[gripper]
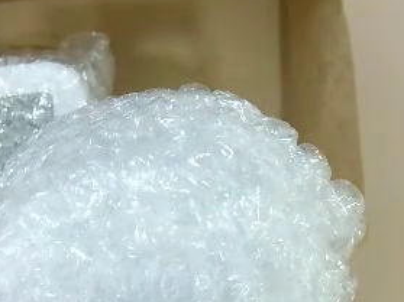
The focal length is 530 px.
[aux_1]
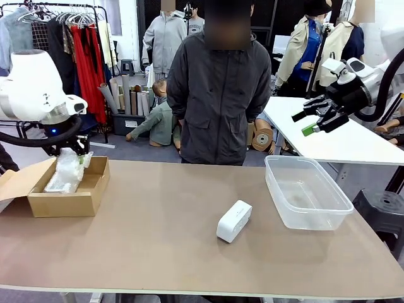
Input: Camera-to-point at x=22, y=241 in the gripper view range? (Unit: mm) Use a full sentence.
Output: From the lens, the point at x=22, y=241 in the gripper view is about 93 millimetres away.
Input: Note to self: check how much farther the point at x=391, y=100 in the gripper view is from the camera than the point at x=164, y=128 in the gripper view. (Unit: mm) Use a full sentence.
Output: Seen from the camera, the point at x=391, y=100 in the gripper view lies further off than the point at x=164, y=128 in the gripper view by about 192 millimetres.
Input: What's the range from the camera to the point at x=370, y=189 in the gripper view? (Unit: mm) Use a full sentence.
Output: The camera depth at the point at x=370, y=189 in the gripper view is 298 millimetres.
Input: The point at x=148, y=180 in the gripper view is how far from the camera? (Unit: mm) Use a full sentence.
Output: The point at x=148, y=180 in the gripper view appears at a camera distance of 95 millimetres.
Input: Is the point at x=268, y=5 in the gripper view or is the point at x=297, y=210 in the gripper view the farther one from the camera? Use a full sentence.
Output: Of the point at x=268, y=5 in the gripper view and the point at x=297, y=210 in the gripper view, the one with the larger depth is the point at x=268, y=5 in the gripper view.
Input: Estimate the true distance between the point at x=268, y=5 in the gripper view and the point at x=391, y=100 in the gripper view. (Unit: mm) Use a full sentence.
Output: A straight line from the point at x=268, y=5 in the gripper view to the point at x=391, y=100 in the gripper view would be 90 millimetres long.
